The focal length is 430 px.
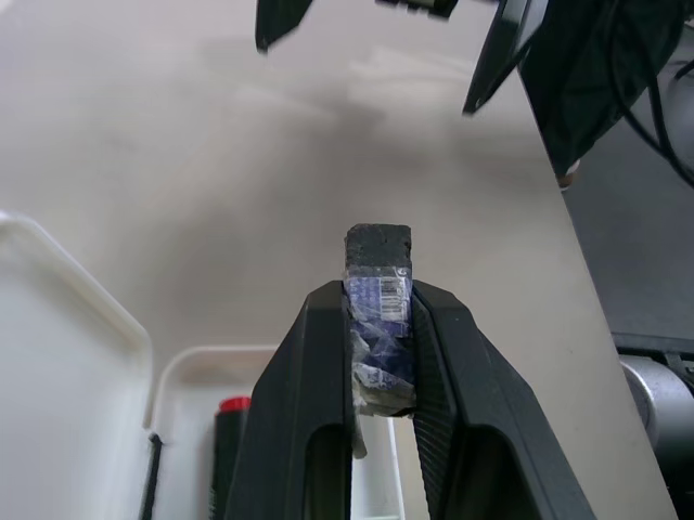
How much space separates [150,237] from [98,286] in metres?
0.036

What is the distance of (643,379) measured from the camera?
312 mm

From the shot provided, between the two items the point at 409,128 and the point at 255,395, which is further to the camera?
the point at 409,128

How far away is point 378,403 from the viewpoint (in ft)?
0.264

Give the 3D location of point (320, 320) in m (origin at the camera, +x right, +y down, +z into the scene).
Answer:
(-0.005, 0.010, 0.076)

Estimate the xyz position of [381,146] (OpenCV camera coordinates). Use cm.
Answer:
(2.2, -7.2, 26.9)

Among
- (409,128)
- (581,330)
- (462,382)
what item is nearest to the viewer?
(462,382)

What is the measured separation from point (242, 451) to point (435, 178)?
0.222m

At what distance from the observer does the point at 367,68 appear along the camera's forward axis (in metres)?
0.321

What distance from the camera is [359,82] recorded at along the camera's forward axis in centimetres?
31.0

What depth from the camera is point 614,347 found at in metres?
0.201

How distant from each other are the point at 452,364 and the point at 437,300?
2.0 centimetres

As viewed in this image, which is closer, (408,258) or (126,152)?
(408,258)

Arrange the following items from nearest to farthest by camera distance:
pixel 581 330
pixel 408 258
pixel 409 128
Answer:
pixel 408 258
pixel 581 330
pixel 409 128

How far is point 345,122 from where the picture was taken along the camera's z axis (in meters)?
0.280

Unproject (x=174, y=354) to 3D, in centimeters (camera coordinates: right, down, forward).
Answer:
(-7.2, 3.9, 17.8)

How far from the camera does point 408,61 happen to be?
1.094 ft

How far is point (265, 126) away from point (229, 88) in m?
0.042

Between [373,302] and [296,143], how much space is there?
196mm

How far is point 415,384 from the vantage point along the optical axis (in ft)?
0.262

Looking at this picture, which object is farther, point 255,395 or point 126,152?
point 126,152

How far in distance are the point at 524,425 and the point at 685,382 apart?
0.355 meters

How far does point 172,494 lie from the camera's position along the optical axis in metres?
0.155
